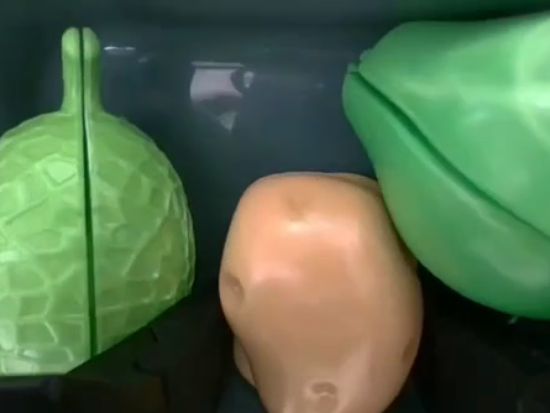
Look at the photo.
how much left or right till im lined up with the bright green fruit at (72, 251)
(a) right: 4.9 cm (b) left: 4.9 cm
(b) left: 4.9 cm
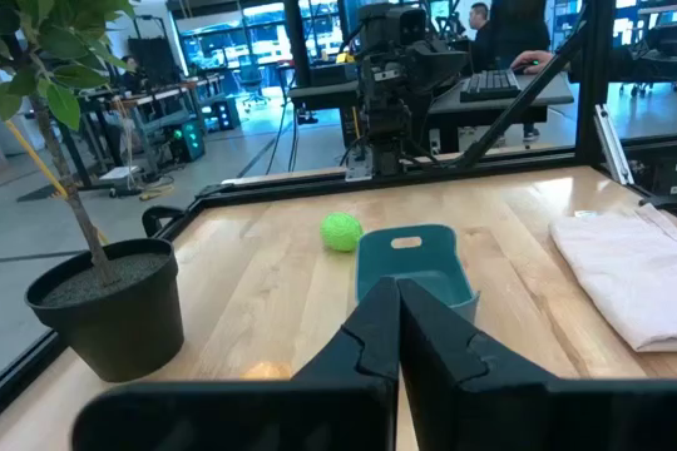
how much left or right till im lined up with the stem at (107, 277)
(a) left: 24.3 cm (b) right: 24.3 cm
(a) left: 24.3 cm
